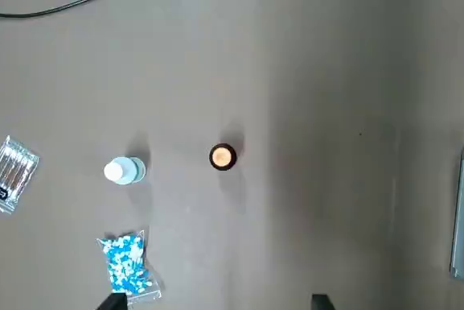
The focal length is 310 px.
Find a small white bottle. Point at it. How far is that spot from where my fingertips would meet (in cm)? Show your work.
Where the fingertips would meet: pixel (221, 299), depth: about 15.6 cm
Small white bottle: pixel (125, 171), depth: about 49.6 cm
Forward = object depth - fingertip depth = 49.6 - 15.6 = 34.0 cm
Right of the fingertips: about -17.1 cm
Down from the fingertips: about -9.3 cm
Total distance = sqrt(forward^2 + right^2 + down^2) = sqrt(34.0^2 + (-17.1)^2 + (-9.3)^2) = 39.2 cm
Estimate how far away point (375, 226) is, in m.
0.59
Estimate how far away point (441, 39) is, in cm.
55.1
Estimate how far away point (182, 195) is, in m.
0.58
